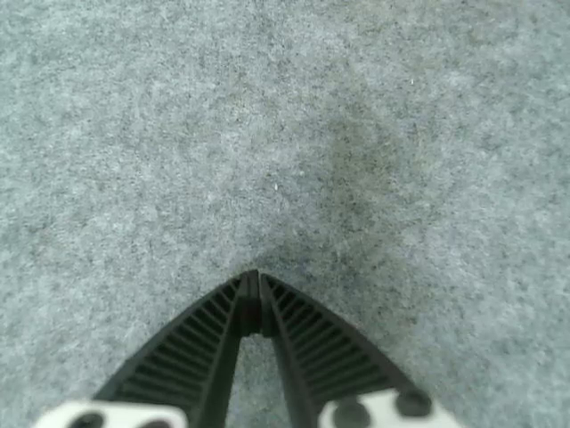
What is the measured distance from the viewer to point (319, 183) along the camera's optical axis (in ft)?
0.56

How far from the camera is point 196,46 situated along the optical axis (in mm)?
186

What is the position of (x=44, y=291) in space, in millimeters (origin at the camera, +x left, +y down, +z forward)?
(90, 29, 152)

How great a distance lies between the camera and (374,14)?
7.76 inches

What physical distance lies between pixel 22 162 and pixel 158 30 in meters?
0.08

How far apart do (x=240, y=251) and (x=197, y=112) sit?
0.07 metres

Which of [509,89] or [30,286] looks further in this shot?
[509,89]

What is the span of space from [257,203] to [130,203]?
0.05 m

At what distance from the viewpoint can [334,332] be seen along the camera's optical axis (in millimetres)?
98

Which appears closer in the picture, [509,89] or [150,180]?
[150,180]

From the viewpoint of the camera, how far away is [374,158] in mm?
175

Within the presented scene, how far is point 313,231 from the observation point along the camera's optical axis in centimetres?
16.4

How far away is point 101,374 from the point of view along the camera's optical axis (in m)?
0.14

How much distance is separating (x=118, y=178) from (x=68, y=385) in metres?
0.08

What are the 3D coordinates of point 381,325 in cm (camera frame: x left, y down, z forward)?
(-3.8, 4.3, 15.5)

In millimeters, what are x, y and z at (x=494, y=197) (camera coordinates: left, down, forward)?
(-91, -7, 173)

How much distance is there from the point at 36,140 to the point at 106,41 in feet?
0.18

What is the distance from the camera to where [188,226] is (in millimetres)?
162

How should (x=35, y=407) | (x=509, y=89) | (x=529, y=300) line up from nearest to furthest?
(x=35, y=407), (x=529, y=300), (x=509, y=89)

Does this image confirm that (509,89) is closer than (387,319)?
No

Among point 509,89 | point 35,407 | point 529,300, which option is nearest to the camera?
point 35,407

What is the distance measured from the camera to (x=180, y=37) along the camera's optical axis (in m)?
0.19

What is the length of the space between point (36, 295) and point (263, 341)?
3.41 inches
